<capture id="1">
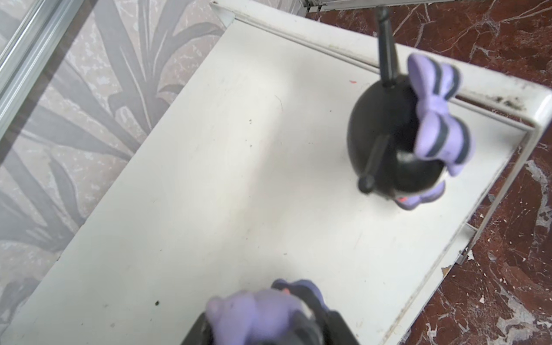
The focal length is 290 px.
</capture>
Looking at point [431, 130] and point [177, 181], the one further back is point [177, 181].
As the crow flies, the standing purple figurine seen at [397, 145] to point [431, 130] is 1.1 cm.
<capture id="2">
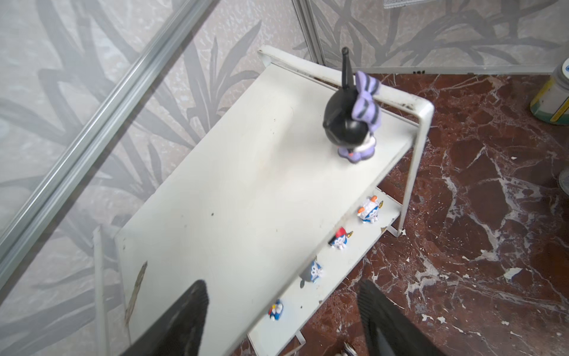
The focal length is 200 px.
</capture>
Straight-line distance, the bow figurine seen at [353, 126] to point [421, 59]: 66.4 cm.
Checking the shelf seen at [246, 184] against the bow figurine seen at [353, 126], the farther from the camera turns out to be the shelf.
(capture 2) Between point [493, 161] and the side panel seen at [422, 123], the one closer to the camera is the side panel seen at [422, 123].
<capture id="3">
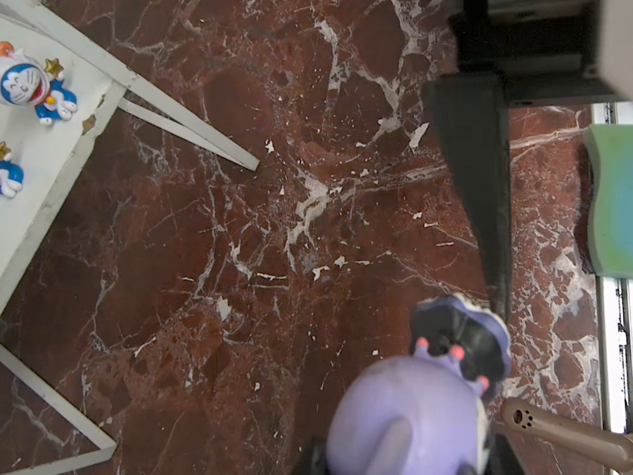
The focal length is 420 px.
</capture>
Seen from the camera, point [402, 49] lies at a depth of 41.2 cm.
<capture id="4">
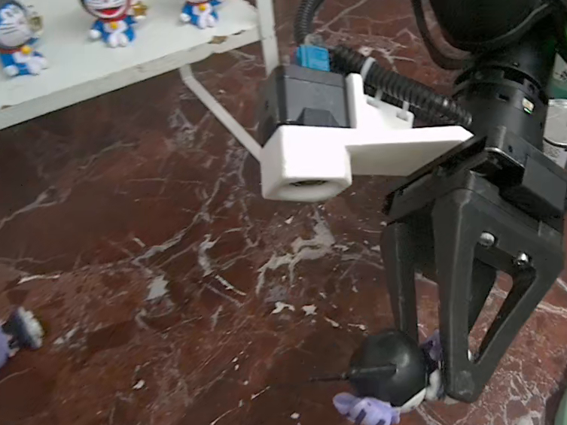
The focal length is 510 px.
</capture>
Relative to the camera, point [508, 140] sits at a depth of 19.7 cm.
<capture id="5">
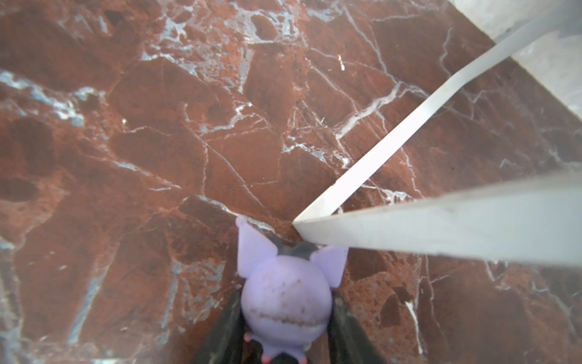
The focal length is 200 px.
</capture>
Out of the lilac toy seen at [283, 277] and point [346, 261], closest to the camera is the lilac toy seen at [283, 277].
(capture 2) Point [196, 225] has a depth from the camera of 20.2 cm.
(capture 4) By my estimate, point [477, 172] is 21.1 cm from the camera.
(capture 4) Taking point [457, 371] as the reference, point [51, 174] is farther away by 37.3 cm.
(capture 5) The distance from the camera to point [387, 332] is 11.7 cm.
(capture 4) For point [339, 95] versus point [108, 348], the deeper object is point [108, 348].
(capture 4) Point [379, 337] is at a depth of 21.3 cm.
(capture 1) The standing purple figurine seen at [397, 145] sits 8.4 cm from the camera.
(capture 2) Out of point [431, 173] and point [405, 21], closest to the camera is point [431, 173].
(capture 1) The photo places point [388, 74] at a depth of 8.8 cm.
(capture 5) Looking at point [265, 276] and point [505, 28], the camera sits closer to point [265, 276].
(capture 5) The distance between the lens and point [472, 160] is 16.9 cm.
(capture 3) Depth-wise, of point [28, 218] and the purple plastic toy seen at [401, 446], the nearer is the purple plastic toy seen at [401, 446].
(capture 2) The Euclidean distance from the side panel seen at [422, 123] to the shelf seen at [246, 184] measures 14.8 cm.
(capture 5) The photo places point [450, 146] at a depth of 16.5 cm.
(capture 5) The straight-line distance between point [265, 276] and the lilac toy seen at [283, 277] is 0.7 cm.
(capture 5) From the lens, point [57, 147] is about 9.2 cm away.
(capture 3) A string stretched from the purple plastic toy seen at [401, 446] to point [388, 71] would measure 39.5 cm.
